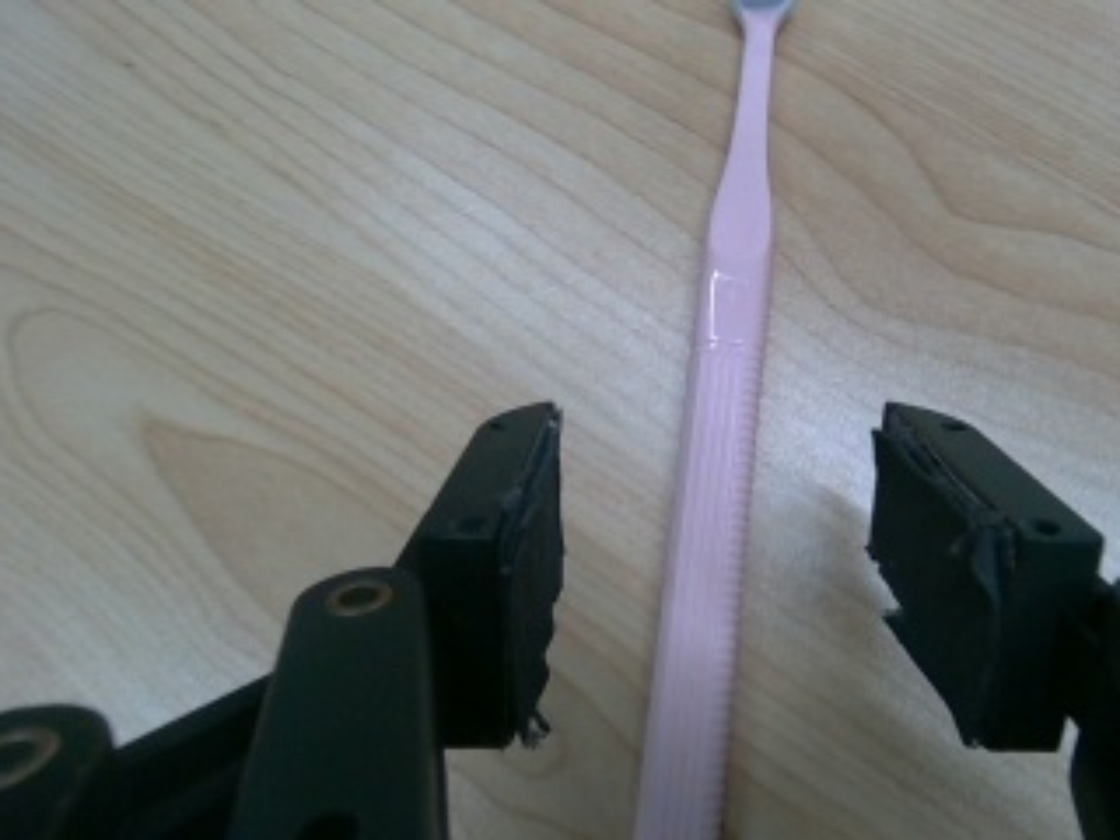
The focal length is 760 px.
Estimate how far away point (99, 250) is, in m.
0.161
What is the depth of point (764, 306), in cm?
14.1
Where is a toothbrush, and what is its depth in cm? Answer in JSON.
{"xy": [684, 778], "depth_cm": 12.0}
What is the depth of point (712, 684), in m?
0.123
